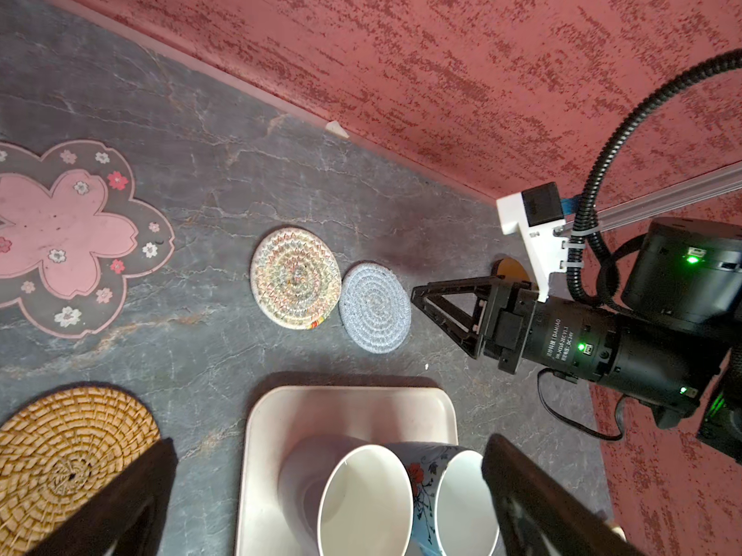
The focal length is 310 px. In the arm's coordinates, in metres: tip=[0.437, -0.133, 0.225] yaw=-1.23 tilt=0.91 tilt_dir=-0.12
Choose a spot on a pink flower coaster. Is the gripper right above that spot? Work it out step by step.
Pink flower coaster: pixel (42, 235)
Where the gripper would land: (201, 412)
Error right in the image: about -0.130 m
Error up in the image: about 0.124 m
Image right, in the arm's axes = (cos(yaw), sin(yaw)) = (cos(-1.23), sin(-1.23)) = (0.334, -0.942)
Image up, in the arm's axes = (-sin(yaw), cos(yaw)) = (0.942, 0.334)
Move = error right * image right + error up * image up = -0.130 * (0.334, -0.942) + 0.124 * (0.942, 0.334) = (0.073, 0.164) m
New position = tip + move = (0.437, -0.133) + (0.073, 0.164) = (0.510, 0.031) m
Length of the move = sqrt(0.073^2 + 0.164^2) = 0.180 m
Lined up (within 0.02 m)? 0.180 >= 0.02, so no
